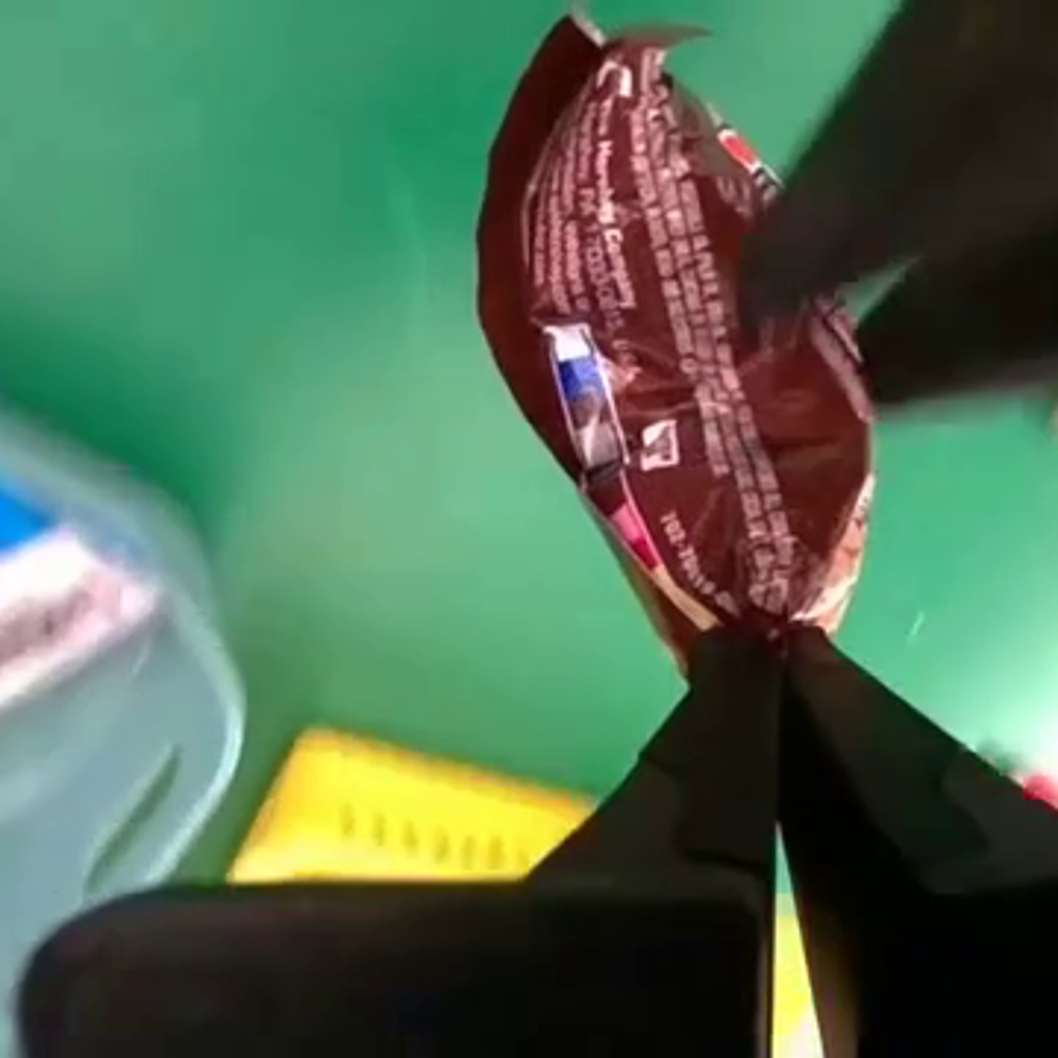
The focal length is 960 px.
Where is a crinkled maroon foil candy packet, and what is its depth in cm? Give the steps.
Location: (700, 412)
Opposite edges: (529, 72), (825, 628)
Span in pixels = √((825 - 529)² + (628 - 72)²) = 630 px
Physical span ≈ 7.6 cm
Distance = focal length · physical span / span in pixels = 960 · 7.6 / 630 = 11.6 cm
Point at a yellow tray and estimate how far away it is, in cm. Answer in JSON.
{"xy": [380, 812], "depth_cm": 20.4}
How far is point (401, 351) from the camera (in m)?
0.20
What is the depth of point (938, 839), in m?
0.06
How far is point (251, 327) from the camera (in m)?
0.19
